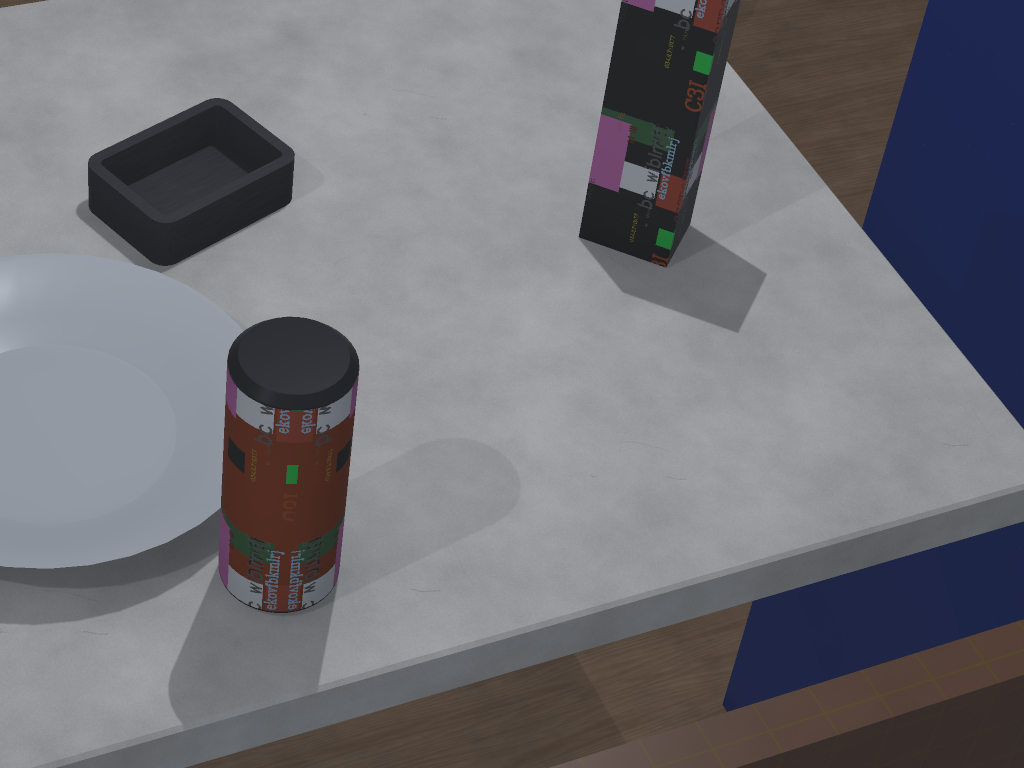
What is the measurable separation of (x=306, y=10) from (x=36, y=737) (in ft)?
1.720

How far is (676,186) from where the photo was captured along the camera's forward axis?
45.98 inches

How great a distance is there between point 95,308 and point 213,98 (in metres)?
0.156

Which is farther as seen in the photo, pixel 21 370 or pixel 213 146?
pixel 213 146

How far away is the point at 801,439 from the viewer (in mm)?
1127

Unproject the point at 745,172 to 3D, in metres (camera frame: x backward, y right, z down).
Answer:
(-1.269, 0.127, -0.115)

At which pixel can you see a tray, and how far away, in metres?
(190, 181), 1.205 metres

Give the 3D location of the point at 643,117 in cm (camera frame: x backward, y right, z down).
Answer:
(-114.8, 6.5, -13.1)

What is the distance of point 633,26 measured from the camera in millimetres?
1116

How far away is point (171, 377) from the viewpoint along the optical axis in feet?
3.601

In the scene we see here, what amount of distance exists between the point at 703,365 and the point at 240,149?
27.0 centimetres

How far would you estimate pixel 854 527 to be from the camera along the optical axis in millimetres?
1090

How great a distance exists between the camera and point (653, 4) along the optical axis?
1104 mm

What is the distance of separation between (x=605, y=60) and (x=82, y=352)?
0.379 meters

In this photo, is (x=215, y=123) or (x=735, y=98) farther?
(x=735, y=98)

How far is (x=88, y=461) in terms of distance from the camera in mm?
1057

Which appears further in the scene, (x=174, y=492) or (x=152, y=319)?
(x=152, y=319)

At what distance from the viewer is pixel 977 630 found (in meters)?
1.766
